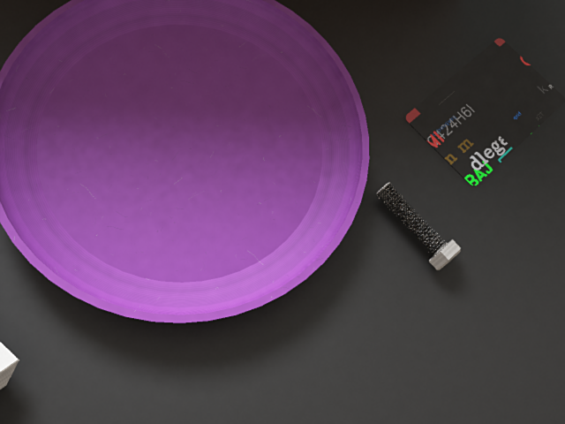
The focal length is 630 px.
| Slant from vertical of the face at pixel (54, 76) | 68° |
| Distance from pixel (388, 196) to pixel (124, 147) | 135 mm |
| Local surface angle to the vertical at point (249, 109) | 90° |
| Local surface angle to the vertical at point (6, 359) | 52° |
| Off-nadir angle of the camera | 21° |
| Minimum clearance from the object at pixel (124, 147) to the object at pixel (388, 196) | 11 mm |
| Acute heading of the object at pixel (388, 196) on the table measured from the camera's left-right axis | 48° |
